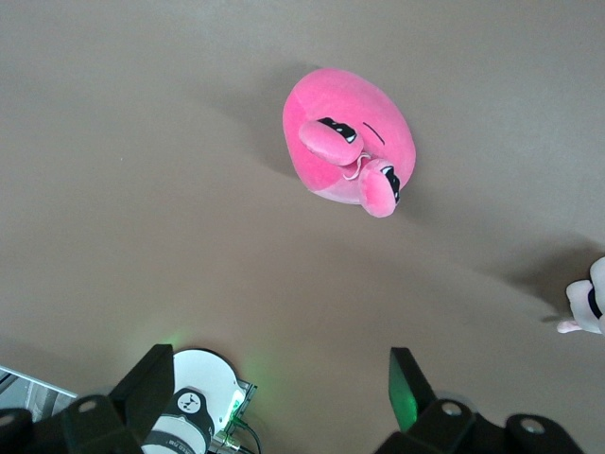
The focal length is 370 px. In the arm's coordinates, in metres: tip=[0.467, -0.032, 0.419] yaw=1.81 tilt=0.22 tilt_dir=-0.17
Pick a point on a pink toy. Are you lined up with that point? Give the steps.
Pink toy: at (352, 148)
Going straight down, the gripper lands at: (322, 193)
Gap right in the picture ≈ 0.037 m
Gap up in the picture ≈ 0.081 m
Picture right, in the arm's axes = (cos(yaw), sin(yaw)) = (cos(1.81), sin(1.81)) = (-0.237, 0.972)
Picture up, in the arm's axes = (-sin(yaw), cos(yaw)) = (-0.972, -0.237)
Move = gap right × picture right + gap up × picture up = 0.037 × (-0.237, 0.972) + 0.081 × (-0.972, -0.237) = (-0.088, 0.017) m
Target = tip + move = (0.467, -0.032) + (-0.088, 0.017) = (0.379, -0.015) m
Length of the move = √((-0.088)² + 0.017²) = 0.090 m
Lined up (within 0.02 m)? 0.090 ≥ 0.02, so no
